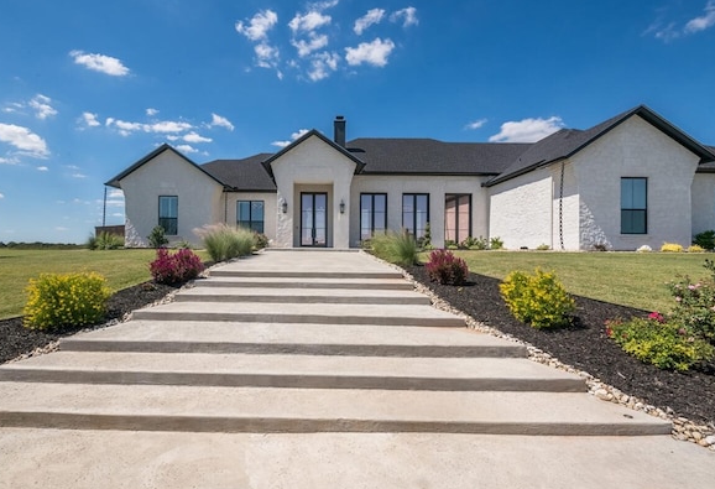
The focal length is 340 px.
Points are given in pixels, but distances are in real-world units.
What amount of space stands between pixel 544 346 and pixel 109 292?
6710 mm

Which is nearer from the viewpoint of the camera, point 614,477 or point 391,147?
point 614,477

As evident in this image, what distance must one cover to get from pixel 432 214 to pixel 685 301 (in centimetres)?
1375

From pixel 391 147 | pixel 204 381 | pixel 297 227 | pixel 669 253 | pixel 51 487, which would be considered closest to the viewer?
pixel 51 487

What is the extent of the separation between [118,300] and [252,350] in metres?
3.49

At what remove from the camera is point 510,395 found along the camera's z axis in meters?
3.62

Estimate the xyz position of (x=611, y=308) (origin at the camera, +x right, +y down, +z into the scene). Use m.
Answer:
(4.22, 1.06, 5.60)

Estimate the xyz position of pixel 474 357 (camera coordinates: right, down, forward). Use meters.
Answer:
(1.51, 1.45, 4.37)

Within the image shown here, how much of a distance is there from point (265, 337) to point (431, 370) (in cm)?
224

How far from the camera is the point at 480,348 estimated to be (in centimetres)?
439

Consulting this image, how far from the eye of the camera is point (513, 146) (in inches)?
825

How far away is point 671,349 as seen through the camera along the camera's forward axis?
3.94 meters

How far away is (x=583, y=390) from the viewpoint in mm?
3747

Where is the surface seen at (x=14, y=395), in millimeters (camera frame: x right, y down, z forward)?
(-3498, 1533, 3454)

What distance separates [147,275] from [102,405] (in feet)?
17.6

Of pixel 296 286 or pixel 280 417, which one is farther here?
pixel 296 286

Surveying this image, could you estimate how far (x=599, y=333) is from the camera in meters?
4.82

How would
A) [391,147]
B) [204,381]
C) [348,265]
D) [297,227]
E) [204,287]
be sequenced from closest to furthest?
[204,381], [204,287], [348,265], [297,227], [391,147]

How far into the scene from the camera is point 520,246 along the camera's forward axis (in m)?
16.1

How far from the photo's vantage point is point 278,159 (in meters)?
15.6

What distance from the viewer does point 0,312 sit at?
5572mm

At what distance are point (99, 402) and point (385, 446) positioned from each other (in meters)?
2.80

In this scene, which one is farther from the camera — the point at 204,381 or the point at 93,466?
the point at 204,381
